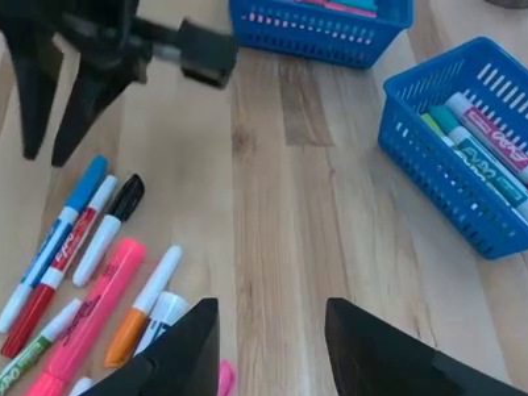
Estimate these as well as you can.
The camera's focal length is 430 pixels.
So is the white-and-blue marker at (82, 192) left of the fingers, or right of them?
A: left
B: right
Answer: A
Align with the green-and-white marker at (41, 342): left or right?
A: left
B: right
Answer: A
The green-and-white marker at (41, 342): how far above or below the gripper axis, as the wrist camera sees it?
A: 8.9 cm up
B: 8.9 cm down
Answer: B
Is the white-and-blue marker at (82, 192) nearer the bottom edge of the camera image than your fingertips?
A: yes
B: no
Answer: B
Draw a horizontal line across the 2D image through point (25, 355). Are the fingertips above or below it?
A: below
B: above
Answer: B
